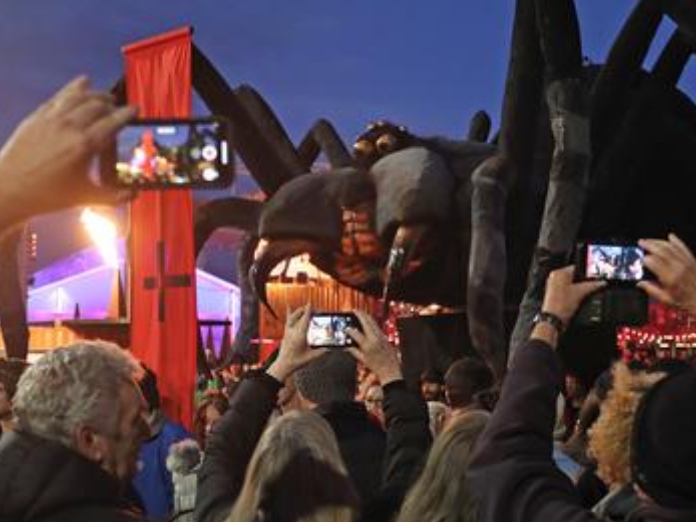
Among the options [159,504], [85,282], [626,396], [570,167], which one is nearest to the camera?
[626,396]

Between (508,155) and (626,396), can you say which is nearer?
(626,396)

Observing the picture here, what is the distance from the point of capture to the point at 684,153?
12.2 m

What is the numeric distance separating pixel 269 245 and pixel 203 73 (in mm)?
2256

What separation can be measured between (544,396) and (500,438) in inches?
5.2

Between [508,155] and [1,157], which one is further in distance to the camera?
[508,155]

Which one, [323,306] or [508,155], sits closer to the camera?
[508,155]

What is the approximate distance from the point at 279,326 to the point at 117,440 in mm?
21093

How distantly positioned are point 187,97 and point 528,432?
8023mm

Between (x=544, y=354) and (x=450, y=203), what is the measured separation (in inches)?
359

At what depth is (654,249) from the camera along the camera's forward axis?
238cm

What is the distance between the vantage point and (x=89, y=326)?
10205mm

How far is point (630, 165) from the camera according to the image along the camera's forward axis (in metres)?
11.9

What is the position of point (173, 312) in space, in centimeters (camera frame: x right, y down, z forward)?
(-146, 43, 905)

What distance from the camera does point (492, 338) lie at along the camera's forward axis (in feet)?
30.6

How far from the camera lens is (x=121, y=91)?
11775mm

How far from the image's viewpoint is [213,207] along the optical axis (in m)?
13.6

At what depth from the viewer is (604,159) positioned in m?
11.8

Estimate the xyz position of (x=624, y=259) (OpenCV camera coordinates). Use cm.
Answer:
(92, 0, 339)

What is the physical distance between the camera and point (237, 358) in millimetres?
11842

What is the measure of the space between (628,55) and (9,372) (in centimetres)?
730

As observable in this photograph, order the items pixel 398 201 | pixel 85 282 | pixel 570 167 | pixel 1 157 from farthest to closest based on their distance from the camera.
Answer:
1. pixel 85 282
2. pixel 398 201
3. pixel 570 167
4. pixel 1 157

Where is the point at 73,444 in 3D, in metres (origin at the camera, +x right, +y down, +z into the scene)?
(-0.64, 0.43, 2.56)
